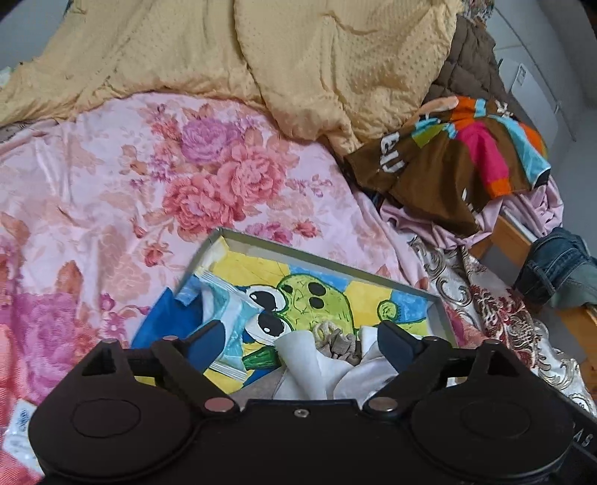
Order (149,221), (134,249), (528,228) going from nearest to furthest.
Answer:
(134,249), (149,221), (528,228)

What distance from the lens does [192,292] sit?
0.275 meters

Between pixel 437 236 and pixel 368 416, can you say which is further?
pixel 437 236

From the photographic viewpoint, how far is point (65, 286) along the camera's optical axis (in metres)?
0.213

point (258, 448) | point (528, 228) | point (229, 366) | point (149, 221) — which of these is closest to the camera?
point (258, 448)

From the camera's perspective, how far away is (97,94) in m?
0.407

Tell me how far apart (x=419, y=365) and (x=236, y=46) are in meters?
0.792

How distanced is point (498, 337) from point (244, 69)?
2.468ft

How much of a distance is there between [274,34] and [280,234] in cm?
60.7

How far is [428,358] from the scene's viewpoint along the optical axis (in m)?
0.083

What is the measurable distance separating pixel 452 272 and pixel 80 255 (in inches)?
21.83

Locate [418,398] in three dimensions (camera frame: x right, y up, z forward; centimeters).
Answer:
(3.0, -3.6, 6.1)

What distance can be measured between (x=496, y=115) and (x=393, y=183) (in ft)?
1.238

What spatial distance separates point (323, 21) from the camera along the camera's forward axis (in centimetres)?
64.9

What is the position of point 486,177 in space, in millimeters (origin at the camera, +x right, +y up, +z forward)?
(367, 160, 451)

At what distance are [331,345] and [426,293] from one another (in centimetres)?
21.1

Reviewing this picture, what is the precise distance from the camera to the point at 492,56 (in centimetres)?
63.6

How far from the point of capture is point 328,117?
548 mm

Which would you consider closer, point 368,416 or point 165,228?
point 368,416

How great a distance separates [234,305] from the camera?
0.833 ft

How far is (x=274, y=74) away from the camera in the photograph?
57.0 cm

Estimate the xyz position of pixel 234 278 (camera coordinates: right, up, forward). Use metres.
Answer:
(-0.086, -0.026, 0.349)

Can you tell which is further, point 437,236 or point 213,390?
point 437,236
